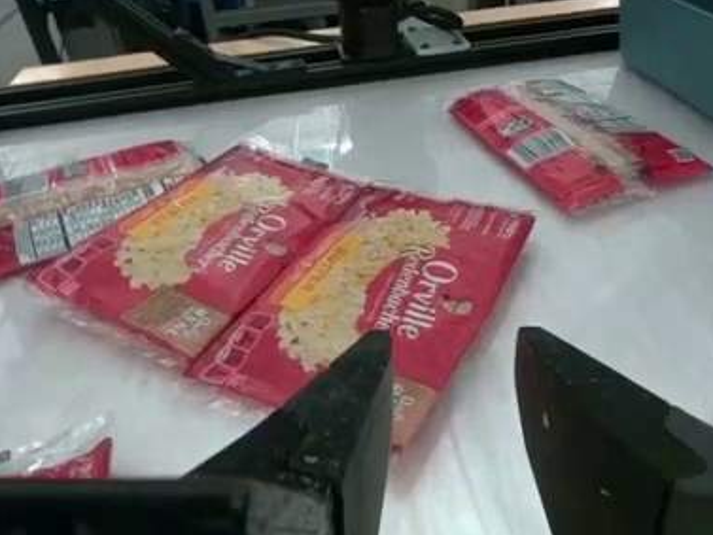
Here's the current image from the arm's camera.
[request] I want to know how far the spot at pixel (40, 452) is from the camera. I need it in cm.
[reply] About 23.9 centimetres from the camera.
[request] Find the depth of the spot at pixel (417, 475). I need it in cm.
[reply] The camera is 22.2 centimetres from the spot at pixel (417, 475).
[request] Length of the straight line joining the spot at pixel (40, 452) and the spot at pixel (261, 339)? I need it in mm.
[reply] About 93 millimetres.
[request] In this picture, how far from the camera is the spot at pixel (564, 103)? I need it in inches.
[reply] 16.8 inches or so.
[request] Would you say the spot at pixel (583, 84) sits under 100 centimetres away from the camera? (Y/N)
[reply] Y.
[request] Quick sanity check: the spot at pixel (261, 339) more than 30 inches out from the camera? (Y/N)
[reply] N.
